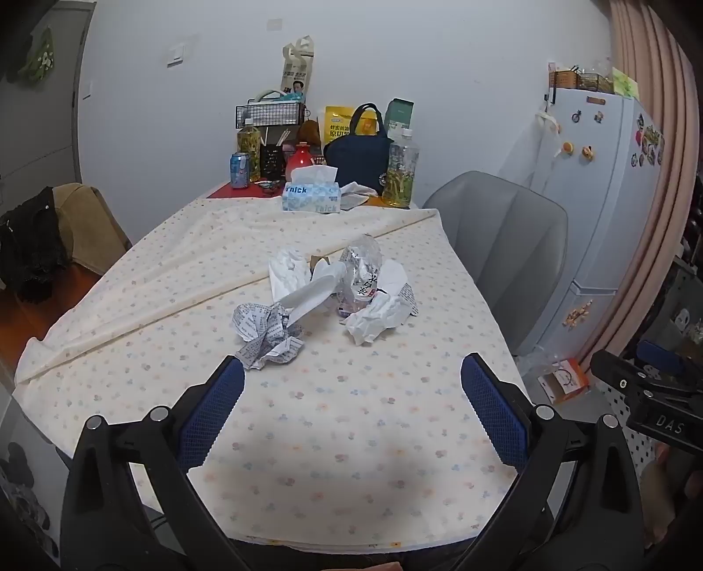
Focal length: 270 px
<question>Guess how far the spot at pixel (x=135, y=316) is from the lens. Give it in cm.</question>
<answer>approximately 27 centimeters</answer>
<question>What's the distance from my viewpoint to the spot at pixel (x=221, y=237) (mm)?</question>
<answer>approximately 455 millimeters</answer>
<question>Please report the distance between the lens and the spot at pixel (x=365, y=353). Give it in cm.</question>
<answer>approximately 30 centimeters</answer>
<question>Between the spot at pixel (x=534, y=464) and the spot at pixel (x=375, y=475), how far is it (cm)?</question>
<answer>approximately 18 centimeters</answer>
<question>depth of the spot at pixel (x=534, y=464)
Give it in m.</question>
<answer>approximately 0.04 meters</answer>
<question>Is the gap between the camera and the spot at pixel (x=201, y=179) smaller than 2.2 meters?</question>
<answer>yes</answer>
